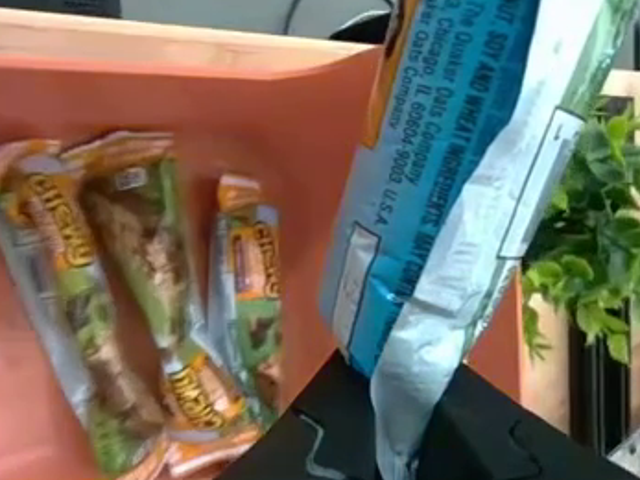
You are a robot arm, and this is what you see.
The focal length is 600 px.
How much distance separates the camera from the spot at pixel <229, 394> in metres? Round it. Tell me briefly. Answer: Depth: 0.24 metres.
Depth estimate for the blue-silver bar near <480, 120>, please. Measure in metres. Round it. Tell me briefly. Answer: 0.07 metres, roughly.
quick q: the spot at pixel <205, 181> under 0.4 metres from the cam? Answer: Yes
For my depth test, please say which of the spot at pixel <126, 71> and the spot at pixel <141, 181> is the farther object. Answer in a sentence. Answer: The spot at pixel <141, 181>, it's more distant.
What's the range from the camera to the spot at pixel <596, 15> in metres? Round it. Tell me briefly. Answer: 0.07 metres from the camera.
How much distance separates the camera from the spot at pixel <91, 126> in metres? Round it. Answer in a sentence. Answer: It's roughly 0.21 metres from the lens.
How far into the scene is the spot at pixel <150, 87>, counting from the camera in metres? Round it. Answer in a sentence. Answer: I'd say 0.18 metres.
